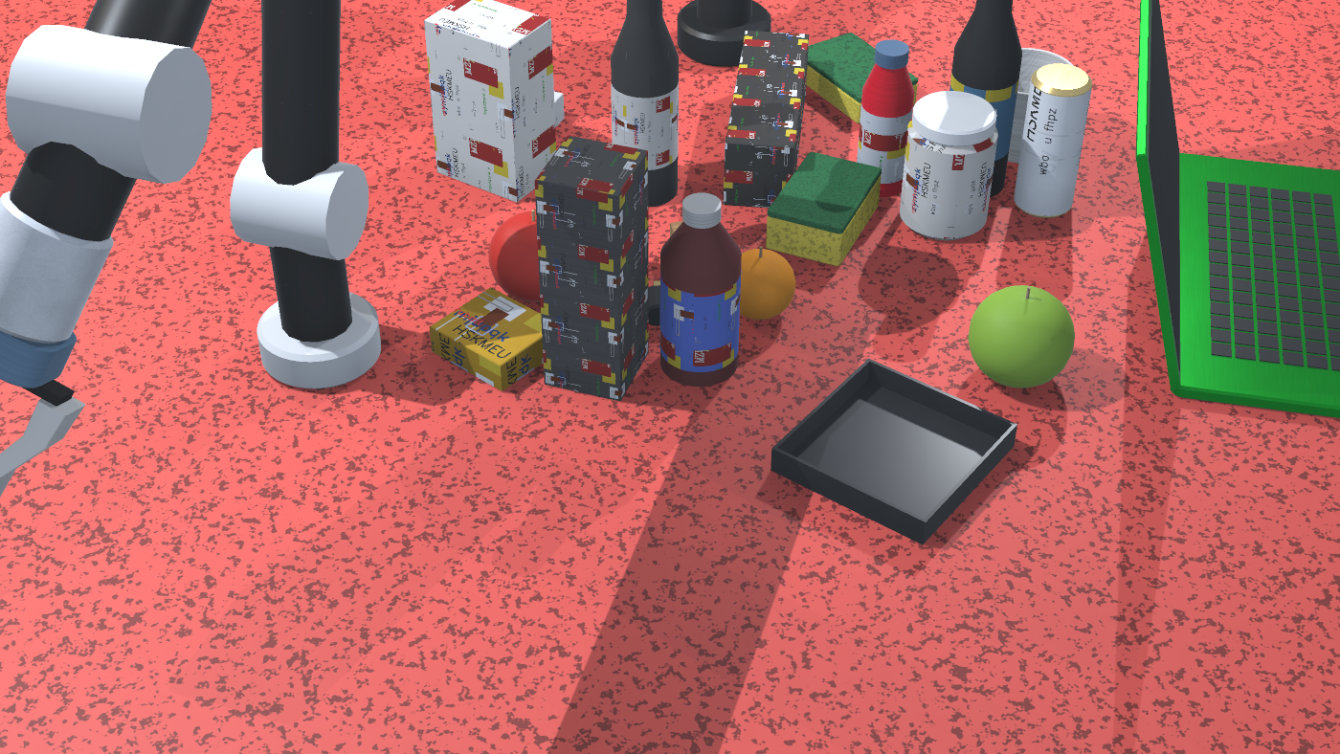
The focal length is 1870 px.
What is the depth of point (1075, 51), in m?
1.943
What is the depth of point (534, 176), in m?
1.729
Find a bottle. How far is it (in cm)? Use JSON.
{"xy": [886, 115], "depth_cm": 167.4}
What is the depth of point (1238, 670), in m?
1.280
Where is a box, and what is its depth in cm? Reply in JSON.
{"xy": [765, 118], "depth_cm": 170.8}
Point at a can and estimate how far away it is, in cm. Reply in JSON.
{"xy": [1052, 140], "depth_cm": 164.8}
